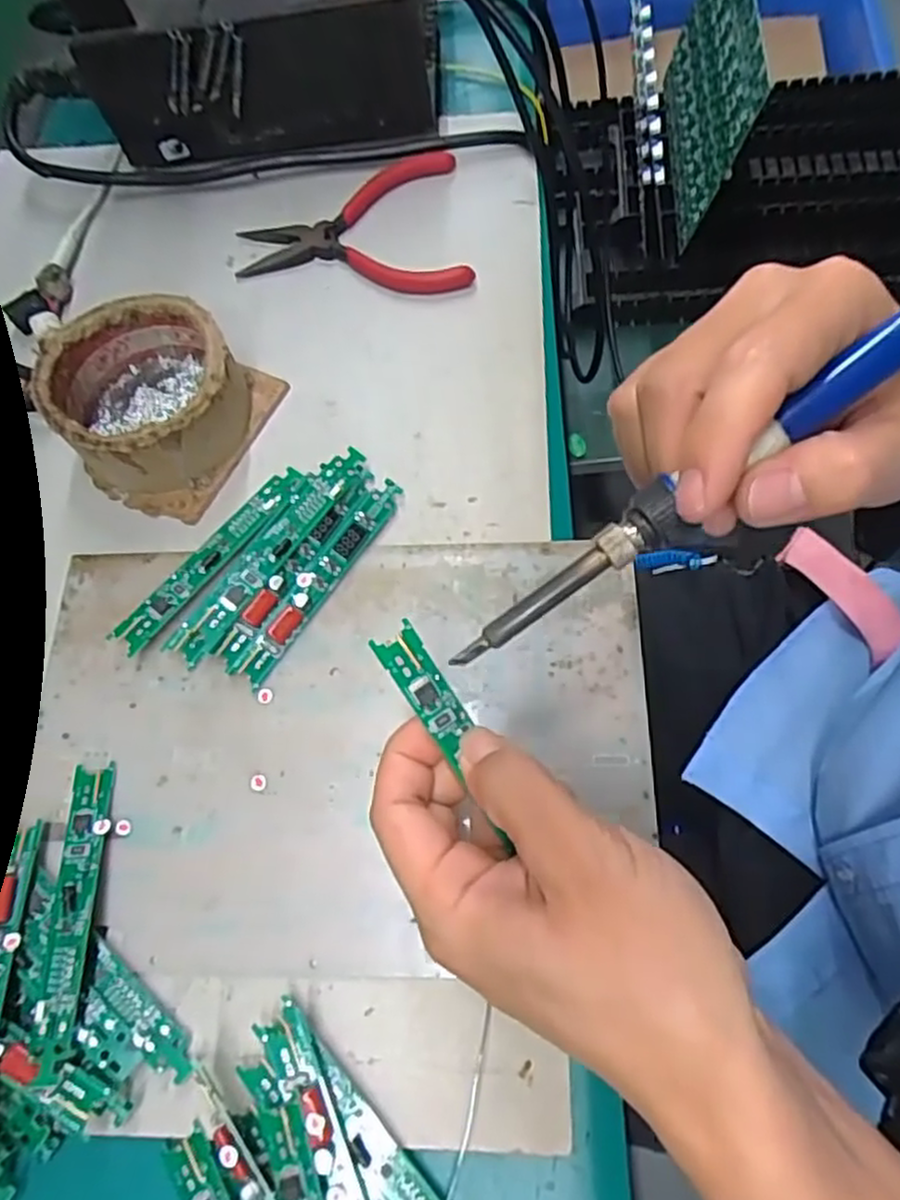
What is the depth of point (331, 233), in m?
0.389
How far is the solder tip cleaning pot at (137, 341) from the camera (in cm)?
34.0
